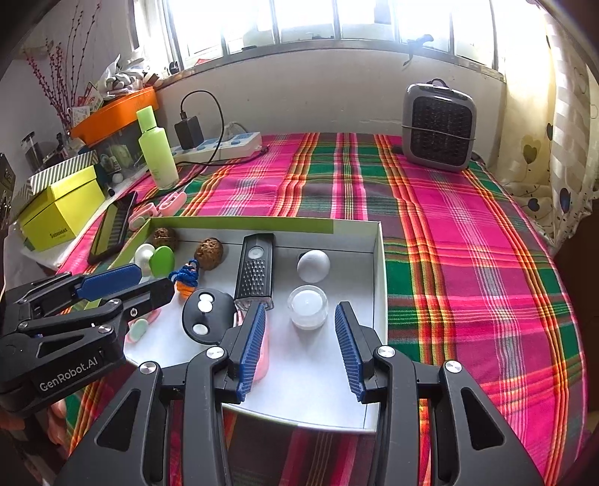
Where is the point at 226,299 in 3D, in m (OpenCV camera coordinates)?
(-0.054, 0.037, 0.166)

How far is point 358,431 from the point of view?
77mm

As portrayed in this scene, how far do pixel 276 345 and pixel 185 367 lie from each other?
8.6 cm

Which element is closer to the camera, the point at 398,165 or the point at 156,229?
the point at 156,229

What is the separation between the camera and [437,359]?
0.123 m

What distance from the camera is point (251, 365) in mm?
79

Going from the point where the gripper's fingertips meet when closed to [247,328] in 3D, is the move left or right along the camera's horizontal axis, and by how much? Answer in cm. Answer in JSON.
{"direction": "left", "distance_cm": 2.2}

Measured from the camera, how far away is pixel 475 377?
0.344 feet

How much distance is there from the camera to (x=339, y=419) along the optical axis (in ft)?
0.351

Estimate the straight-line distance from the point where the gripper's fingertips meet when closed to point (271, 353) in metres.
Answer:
0.040

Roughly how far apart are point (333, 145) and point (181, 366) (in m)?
0.406

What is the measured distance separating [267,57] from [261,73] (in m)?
0.045

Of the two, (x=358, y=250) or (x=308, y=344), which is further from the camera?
(x=358, y=250)

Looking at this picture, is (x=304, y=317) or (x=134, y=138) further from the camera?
(x=134, y=138)

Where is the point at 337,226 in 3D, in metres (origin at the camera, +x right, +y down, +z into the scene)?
(0.031, -0.019, 0.181)

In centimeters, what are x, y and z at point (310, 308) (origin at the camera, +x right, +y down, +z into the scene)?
(0.8, 3.8, 14.7)

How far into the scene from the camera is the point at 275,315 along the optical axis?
0.164 metres

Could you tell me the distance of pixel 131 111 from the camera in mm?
376

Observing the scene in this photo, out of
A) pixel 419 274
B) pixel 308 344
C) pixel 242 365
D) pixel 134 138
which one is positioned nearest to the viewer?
pixel 242 365

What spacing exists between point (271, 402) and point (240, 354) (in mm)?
72

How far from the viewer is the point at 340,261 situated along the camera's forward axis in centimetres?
19.1

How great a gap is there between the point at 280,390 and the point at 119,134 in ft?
2.068

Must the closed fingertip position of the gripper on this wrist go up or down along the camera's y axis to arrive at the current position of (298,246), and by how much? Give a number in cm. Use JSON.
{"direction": "up", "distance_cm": 4.0}

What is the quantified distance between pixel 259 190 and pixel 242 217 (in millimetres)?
106

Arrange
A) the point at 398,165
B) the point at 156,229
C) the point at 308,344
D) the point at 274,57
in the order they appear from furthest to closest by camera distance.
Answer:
the point at 274,57 > the point at 398,165 > the point at 156,229 > the point at 308,344

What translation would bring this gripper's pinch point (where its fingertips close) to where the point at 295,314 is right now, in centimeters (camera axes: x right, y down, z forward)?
(-0.3, 0.6, 1.9)

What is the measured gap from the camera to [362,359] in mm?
73
